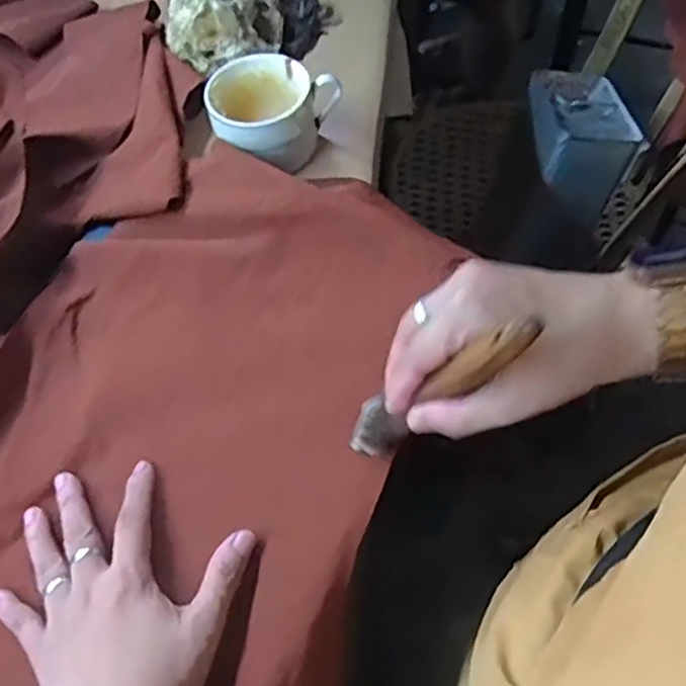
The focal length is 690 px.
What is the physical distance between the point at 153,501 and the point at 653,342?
0.964 ft

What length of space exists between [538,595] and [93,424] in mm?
293

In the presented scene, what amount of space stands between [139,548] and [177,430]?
81mm

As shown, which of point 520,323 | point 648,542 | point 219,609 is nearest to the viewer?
point 648,542

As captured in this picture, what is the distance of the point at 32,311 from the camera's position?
0.477 m

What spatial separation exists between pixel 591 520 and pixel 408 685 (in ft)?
2.273

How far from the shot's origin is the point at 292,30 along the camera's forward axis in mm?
664

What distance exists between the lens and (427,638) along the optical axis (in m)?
0.959

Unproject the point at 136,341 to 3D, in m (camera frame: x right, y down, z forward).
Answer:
(-0.144, -0.001, 0.482)

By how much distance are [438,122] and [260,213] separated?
26.73 inches

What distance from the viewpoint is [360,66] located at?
2.149ft

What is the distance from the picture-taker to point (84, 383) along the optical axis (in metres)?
0.467

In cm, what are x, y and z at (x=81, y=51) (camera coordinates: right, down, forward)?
(-24.4, -27.3, 64.9)

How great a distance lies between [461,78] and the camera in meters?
1.661

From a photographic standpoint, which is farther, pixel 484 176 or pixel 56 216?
pixel 484 176

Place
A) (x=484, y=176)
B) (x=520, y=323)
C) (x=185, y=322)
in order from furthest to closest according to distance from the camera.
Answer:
(x=484, y=176)
(x=185, y=322)
(x=520, y=323)

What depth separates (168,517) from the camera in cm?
41.7

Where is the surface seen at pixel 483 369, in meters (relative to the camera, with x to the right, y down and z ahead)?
(0.063, 0.012, 0.313)

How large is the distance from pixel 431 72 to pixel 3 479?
1501mm

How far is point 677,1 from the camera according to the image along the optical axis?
2.785 feet

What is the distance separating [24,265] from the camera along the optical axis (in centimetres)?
53.6

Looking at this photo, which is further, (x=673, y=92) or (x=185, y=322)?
(x=673, y=92)

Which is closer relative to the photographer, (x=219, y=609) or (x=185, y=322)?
(x=219, y=609)
